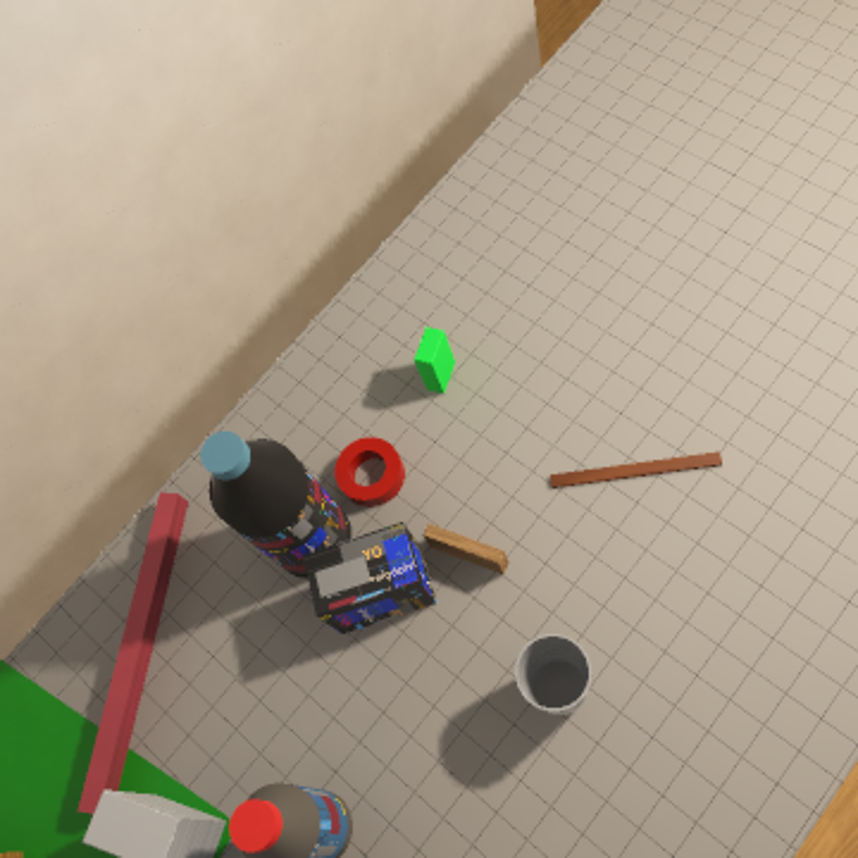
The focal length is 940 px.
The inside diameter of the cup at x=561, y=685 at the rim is 1.9 inches.
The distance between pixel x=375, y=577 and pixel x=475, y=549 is 3.3 inches.
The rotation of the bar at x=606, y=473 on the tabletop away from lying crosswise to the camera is 4°.
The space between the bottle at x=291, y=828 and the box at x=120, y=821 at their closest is 1.8 inches.
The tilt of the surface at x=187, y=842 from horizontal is 90°.
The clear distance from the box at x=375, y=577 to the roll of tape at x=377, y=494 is 1.9 inches.
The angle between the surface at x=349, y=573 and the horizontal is 0°.
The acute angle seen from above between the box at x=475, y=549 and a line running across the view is 24°.
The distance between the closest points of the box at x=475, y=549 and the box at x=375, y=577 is 0.3 inches.
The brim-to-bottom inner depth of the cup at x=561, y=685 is 2.7 inches.
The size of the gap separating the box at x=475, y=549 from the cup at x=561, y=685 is 2.9 inches.
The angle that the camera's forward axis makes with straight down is 26°.
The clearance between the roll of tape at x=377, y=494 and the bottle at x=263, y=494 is 0.4 inches.
